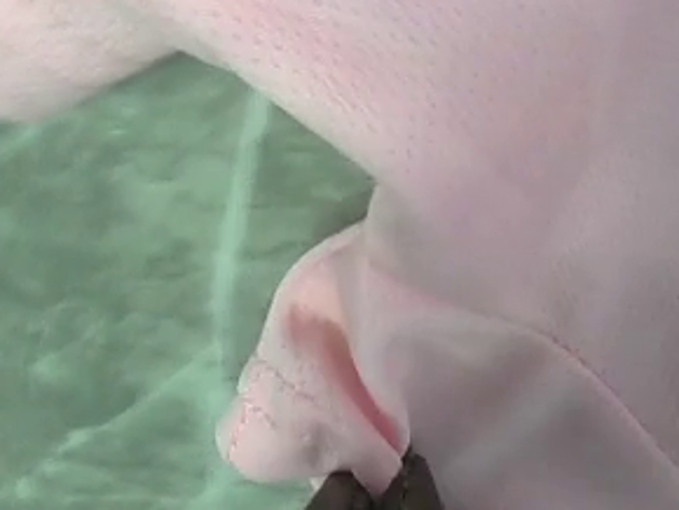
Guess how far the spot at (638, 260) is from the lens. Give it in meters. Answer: About 0.122 m
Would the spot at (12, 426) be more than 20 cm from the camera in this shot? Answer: No
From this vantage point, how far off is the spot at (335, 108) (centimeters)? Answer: About 11.2 cm
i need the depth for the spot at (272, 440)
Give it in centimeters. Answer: About 14.2 cm
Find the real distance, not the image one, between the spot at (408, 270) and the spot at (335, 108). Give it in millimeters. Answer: About 25 mm
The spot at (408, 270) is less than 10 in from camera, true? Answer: Yes
